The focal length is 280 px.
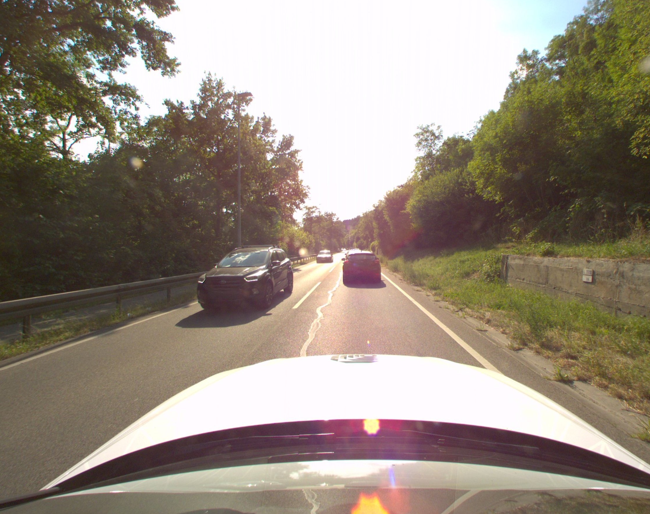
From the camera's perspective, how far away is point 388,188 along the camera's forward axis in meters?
30.9

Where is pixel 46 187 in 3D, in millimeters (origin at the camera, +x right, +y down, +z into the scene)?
(-8027, -2016, 8956)

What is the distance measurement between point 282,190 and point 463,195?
20.4 metres

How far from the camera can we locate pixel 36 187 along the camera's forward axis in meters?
8.82

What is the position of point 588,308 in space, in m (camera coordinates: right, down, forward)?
(5.07, 0.97, 5.02)

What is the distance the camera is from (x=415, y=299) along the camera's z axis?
324 inches

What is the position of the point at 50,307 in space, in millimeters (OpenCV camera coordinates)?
(-5232, 946, 6006)

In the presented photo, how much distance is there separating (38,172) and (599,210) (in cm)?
1644

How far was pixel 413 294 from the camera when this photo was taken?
914cm

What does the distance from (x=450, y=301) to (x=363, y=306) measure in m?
2.48

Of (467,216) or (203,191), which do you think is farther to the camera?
(203,191)

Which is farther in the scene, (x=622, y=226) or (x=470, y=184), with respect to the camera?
(x=470, y=184)

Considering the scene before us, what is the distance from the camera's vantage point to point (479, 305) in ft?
22.0

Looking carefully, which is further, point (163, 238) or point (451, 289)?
point (163, 238)

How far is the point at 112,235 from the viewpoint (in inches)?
475

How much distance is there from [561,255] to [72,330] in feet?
36.6

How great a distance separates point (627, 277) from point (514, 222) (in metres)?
8.33

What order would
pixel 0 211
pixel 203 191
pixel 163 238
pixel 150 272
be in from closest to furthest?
pixel 0 211 < pixel 150 272 < pixel 163 238 < pixel 203 191

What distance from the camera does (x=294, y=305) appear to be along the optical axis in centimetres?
804

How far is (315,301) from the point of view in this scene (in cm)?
841

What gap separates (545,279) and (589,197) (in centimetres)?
337

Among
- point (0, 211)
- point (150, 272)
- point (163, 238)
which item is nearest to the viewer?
point (0, 211)

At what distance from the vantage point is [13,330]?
273 inches
